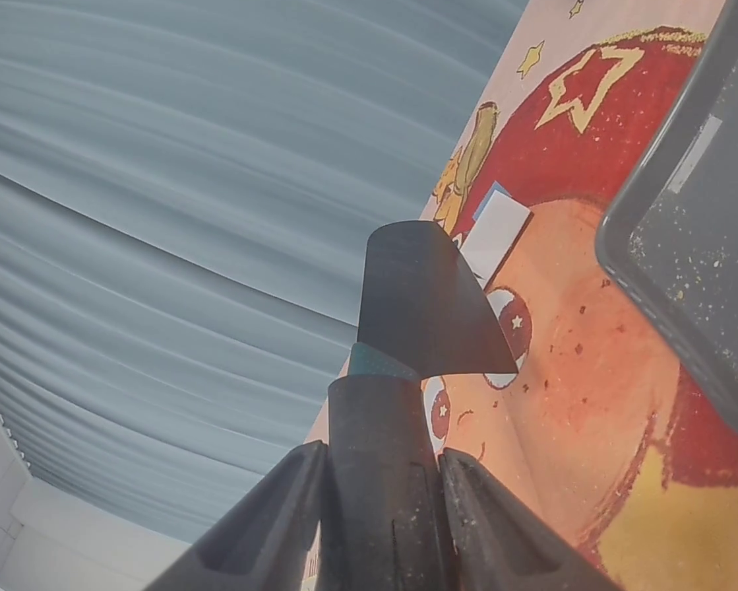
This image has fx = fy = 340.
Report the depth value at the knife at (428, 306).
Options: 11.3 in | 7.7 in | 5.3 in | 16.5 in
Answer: 5.3 in
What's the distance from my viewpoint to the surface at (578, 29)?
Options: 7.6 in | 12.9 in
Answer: 7.6 in
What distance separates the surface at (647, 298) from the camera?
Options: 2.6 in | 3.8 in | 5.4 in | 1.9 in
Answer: 3.8 in
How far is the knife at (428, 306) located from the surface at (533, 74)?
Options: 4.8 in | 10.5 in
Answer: 10.5 in
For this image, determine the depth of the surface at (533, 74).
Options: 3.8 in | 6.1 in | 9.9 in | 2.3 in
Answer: 9.9 in
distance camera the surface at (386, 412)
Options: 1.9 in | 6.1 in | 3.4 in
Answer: 3.4 in
